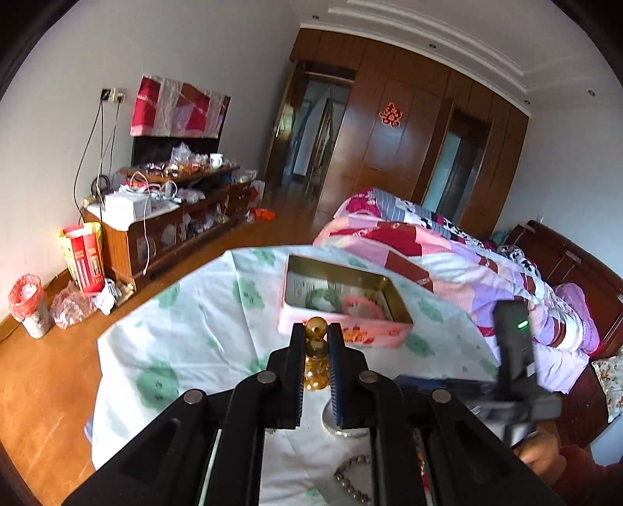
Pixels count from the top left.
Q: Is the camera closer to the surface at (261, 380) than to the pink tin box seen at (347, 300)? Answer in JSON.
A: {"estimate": true}
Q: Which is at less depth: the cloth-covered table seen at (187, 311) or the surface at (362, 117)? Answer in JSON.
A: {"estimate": "cloth-covered table seen at (187, 311)"}
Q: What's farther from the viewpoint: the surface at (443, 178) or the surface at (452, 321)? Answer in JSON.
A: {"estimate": "surface at (443, 178)"}
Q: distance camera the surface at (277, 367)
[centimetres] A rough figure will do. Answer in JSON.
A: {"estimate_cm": 9}
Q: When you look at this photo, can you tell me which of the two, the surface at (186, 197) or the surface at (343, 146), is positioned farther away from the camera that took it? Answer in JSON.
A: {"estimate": "surface at (343, 146)"}
